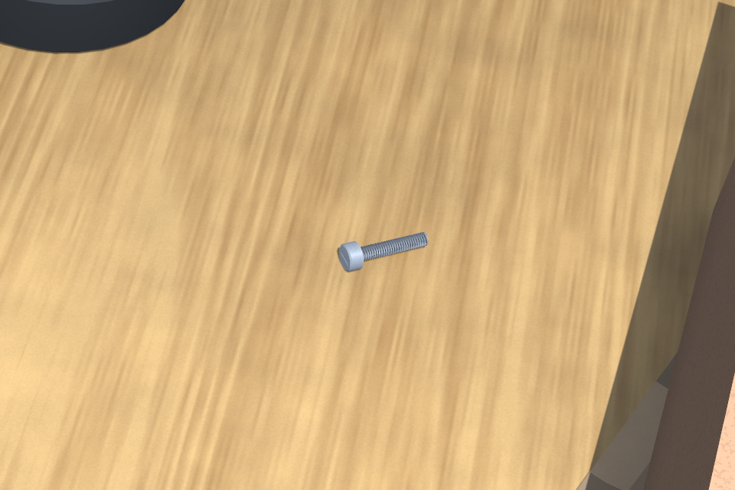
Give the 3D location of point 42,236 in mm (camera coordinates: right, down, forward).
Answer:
(-128, -3, 839)

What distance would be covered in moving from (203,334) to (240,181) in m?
0.084

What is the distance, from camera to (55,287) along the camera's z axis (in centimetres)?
82.3

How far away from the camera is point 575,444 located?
811mm

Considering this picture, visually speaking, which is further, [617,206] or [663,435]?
[617,206]

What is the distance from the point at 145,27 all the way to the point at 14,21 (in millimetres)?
57

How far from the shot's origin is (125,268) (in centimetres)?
83.5

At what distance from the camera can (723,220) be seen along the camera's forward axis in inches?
32.92

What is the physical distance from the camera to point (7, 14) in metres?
0.890

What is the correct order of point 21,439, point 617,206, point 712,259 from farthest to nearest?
point 617,206, point 712,259, point 21,439

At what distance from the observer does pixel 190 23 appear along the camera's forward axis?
3.066 ft

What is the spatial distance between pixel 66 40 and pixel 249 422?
20.4 centimetres

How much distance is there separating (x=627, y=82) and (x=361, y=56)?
0.397 feet

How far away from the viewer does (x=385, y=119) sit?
0.914m

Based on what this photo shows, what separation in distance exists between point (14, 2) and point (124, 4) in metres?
0.046

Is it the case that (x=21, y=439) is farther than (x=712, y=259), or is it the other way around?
(x=712, y=259)

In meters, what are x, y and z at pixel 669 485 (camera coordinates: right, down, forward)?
(0.100, 0.079, 0.703)

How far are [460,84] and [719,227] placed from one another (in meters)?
0.150

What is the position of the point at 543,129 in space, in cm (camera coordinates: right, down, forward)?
(7.7, -5.1, 92.5)

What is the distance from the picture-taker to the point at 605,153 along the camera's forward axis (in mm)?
921

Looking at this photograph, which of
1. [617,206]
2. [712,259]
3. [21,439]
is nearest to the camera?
[21,439]

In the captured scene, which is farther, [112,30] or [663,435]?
[112,30]

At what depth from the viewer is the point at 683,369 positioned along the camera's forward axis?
2.609ft
